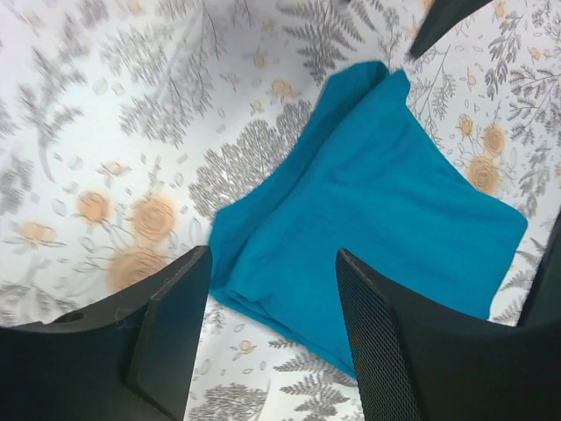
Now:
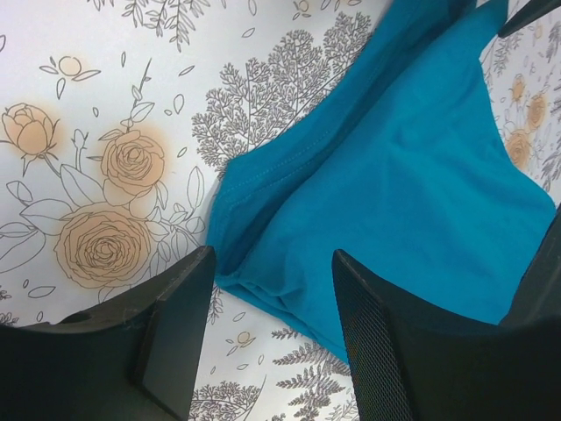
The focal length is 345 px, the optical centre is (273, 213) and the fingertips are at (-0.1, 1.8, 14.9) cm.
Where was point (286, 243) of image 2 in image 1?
[256, 262]
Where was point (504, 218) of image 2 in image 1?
[465, 231]
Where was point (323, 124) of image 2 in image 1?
[285, 177]
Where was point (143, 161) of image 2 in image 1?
[159, 218]
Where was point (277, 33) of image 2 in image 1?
[241, 125]
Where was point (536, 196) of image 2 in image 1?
[500, 209]
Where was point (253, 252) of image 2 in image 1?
[234, 269]
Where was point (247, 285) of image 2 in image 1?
[231, 293]
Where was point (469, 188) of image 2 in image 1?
[424, 210]
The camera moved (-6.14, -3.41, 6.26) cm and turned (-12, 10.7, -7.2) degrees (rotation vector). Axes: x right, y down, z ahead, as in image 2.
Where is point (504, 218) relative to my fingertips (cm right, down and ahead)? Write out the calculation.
Match in image 1: (465, 231)
Lens distortion: small
Corrected for the turn = (465, 231) rotated by (12, -10.7, 7.2) degrees = (389, 178)
Parallax in x = 389 - 504 = -115 px
Pixels from centre = 389 - 273 = 116 px
Depth = (focal length * move right - pixels from centre * move ahead) / parallax = (345 * (-6.14) - 116 * 6.26) / (-115) = (-2118.3 - 726.16) / (-115) = -2844.46 / (-115) = 24.7 cm
Right of the camera: about 16.7 cm
Down from the camera: about 0.4 cm
From the fingertips = (right, down, depth) - fingertips = (16.7, 0.4, 24.7) - (-0.1, 1.8, 14.9) = (16.8, -1.4, 9.8) cm
Between the fingers? no
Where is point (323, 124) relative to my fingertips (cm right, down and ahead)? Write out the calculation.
Match in image 1: (285, 177)
Lens distortion: small
Corrected for the turn = (285, 177) rotated by (12, -10.7, 7.2) degrees = (229, 98)
Parallax in x = 229 - 323 = -94 px
Pixels from centre = 229 - 273 = -44 px
Depth = (focal length * move right - pixels from centre * move ahead) / parallax = (345 * (-6.14) - (-44) * 6.26) / (-94) = (-2118.3 - (-275.44)) / (-94) = -1842.86 / (-94) = 19.6 cm
Right of the camera = (x - centre x) * depth / focal length = (323 - 273) * 19.6 / 345 = 2.8 cm
Down from the camera = (y - centre y) * depth / focal length = (124 - 213) * 19.6 / 345 = -5.1 cm
From the fingertips = (right, down, depth) - fingertips = (2.8, -5.1, 19.6) - (-0.1, 1.8, 14.9) = (2.9, -6.9, 4.7) cm
Between the fingers? no
